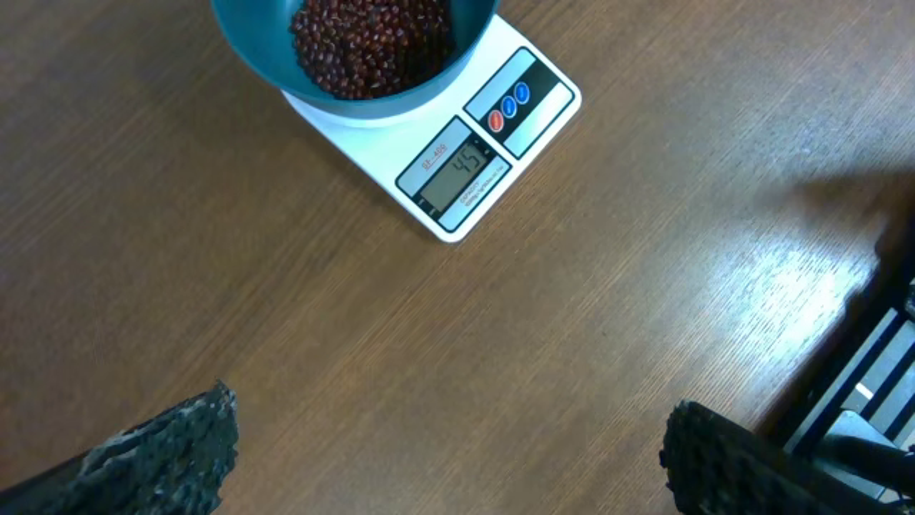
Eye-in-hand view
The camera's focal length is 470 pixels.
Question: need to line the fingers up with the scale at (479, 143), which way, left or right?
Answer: Pretty sure it's right.

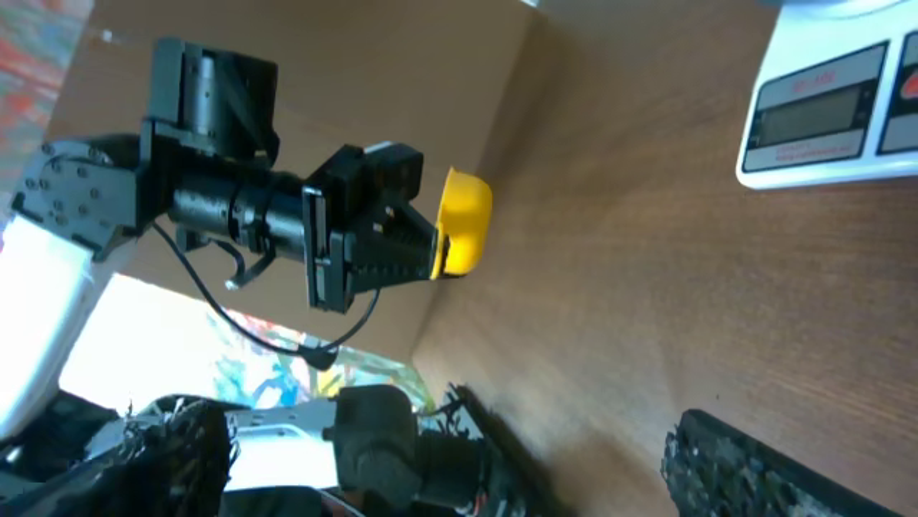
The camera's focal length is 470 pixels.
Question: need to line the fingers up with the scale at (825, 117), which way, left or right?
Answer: Pretty sure it's right.

